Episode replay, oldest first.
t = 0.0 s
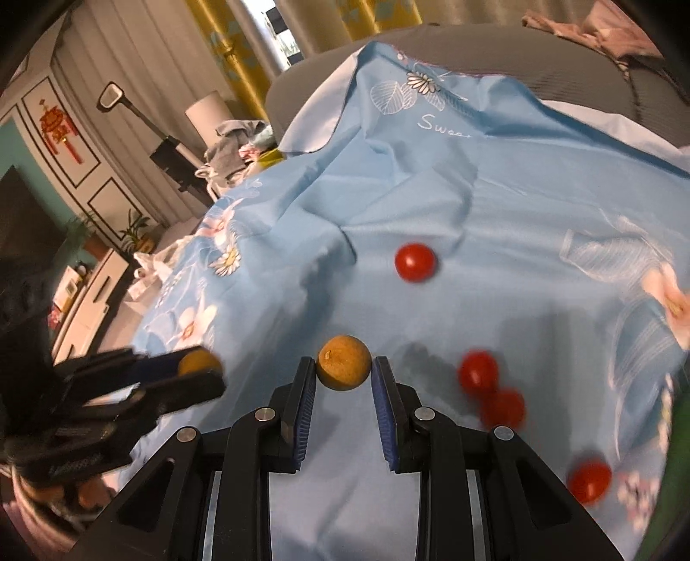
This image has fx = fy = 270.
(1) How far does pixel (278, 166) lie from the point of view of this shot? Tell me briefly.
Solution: About 0.467 metres from the camera.
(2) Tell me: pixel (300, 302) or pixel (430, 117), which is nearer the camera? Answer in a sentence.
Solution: I'd say pixel (300, 302).
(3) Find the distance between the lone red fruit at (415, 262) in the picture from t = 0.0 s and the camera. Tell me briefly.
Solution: 0.196 metres, roughly.
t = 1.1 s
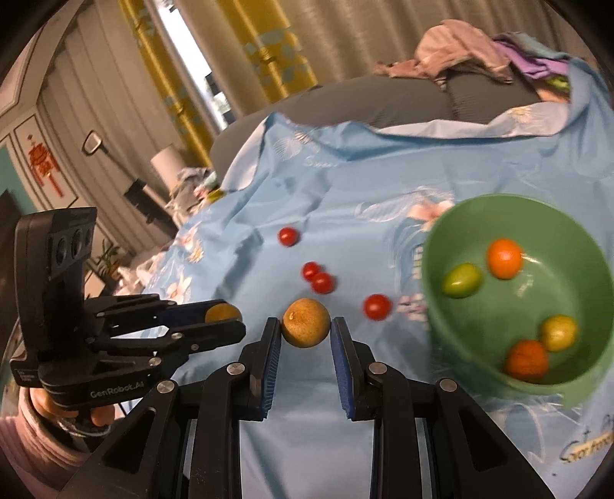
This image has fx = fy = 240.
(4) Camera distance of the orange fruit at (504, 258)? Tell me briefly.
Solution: Looks like 0.183 metres.
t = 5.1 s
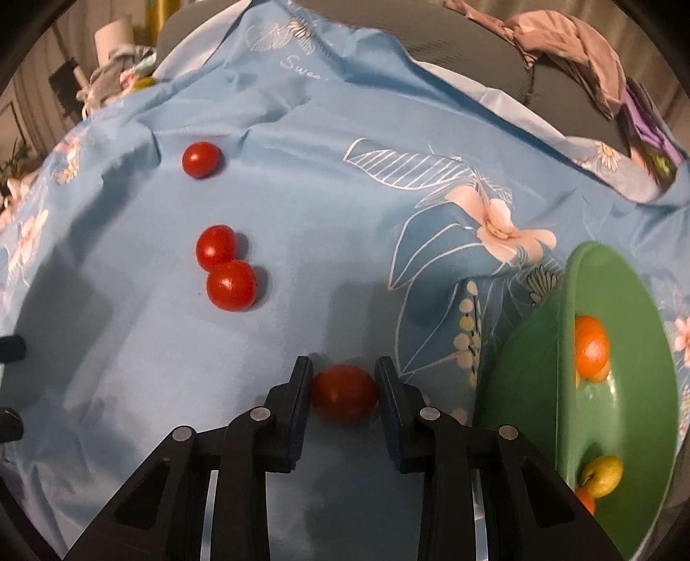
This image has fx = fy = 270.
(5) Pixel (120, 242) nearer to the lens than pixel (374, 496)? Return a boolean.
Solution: false
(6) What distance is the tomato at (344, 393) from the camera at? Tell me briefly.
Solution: 0.103 metres or so.
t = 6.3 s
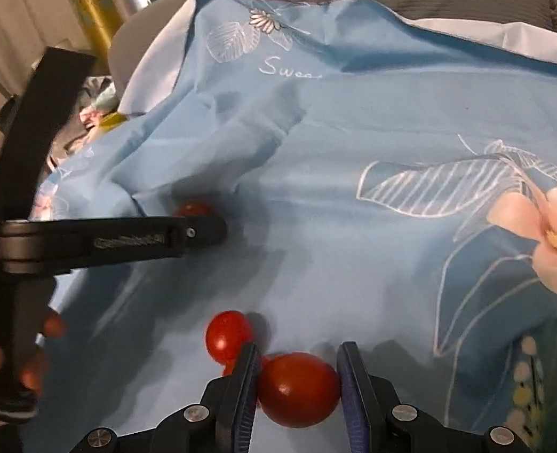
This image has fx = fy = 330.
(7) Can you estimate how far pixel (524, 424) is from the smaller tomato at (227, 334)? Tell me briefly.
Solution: About 0.139 metres, straight-line.
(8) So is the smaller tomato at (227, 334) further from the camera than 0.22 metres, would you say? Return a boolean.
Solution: false
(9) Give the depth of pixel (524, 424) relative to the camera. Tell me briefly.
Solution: Maybe 0.073 metres.
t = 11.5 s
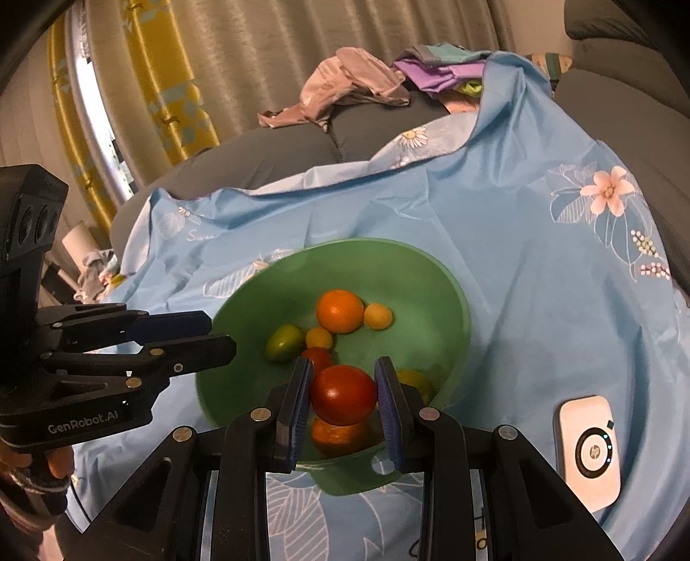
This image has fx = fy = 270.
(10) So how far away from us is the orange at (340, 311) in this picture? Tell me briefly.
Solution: Close to 0.250 metres.
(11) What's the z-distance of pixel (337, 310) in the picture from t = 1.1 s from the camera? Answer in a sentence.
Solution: Its depth is about 0.269 metres.
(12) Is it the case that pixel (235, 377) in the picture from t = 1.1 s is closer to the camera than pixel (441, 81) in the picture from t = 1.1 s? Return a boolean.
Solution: true
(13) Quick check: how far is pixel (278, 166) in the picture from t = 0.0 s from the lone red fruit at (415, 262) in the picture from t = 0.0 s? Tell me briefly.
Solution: Best guess: 0.399 metres.
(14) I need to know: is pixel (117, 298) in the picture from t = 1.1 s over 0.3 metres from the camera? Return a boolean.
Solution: false
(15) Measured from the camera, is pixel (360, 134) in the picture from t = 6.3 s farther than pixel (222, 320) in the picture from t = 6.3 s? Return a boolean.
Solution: true
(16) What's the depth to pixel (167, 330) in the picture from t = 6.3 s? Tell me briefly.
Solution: Roughly 0.194 metres from the viewpoint.
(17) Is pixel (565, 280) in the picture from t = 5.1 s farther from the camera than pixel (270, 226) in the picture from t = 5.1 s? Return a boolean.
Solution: false
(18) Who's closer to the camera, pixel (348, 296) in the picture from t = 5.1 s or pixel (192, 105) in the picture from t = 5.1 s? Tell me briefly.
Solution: Pixel (348, 296) in the picture from t = 5.1 s, I think.
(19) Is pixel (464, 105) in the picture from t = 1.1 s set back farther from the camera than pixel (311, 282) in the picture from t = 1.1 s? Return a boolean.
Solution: true
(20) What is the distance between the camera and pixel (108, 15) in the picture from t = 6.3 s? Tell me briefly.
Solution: About 0.834 metres from the camera.
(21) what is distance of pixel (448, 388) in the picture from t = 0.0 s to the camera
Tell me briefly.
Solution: 0.153 metres or so.
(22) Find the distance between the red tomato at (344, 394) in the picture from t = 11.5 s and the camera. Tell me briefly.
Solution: Approximately 0.103 metres.
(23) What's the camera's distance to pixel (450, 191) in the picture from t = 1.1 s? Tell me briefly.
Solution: Around 0.316 metres.
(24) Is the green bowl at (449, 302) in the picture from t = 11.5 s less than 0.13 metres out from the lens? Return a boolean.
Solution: false
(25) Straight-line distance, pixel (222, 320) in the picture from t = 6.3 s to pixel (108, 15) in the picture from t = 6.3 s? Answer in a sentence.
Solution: My estimate is 1.165 metres.
